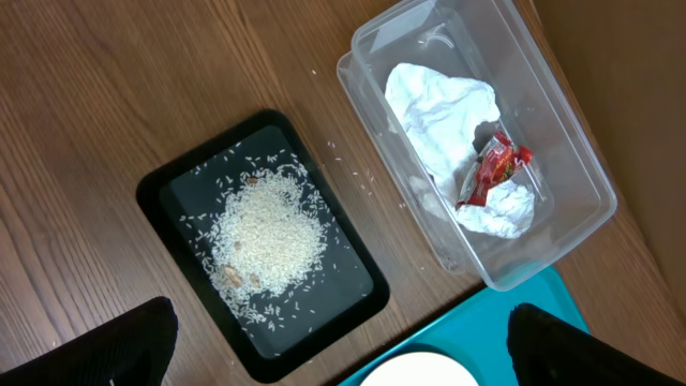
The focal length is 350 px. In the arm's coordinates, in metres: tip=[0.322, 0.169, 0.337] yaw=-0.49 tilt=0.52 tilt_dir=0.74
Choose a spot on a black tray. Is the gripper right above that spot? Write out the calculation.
Black tray: at (179, 189)
Going straight down, the gripper lands at: (290, 231)
Offset right in the picture ≈ -0.131 m
Offset up in the picture ≈ 0.049 m
Picture right, in the arm's axes = (cos(yaw), sin(yaw)) = (cos(-0.49), sin(-0.49)) = (0.882, -0.471)
Picture up, in the arm's axes = (-sin(yaw), cos(yaw)) = (0.471, 0.882)
Move = offset right · picture right + offset up · picture up = -0.131 · (0.882, -0.471) + 0.049 · (0.471, 0.882) = (-0.092, 0.105) m
Goal = tip + move = (0.322, 0.169) + (-0.092, 0.105) = (0.230, 0.274) m
Length of the move = √((-0.092)² + 0.105²) = 0.140 m
Lined up (within 0.02 m)? 0.140 ≥ 0.02, so no
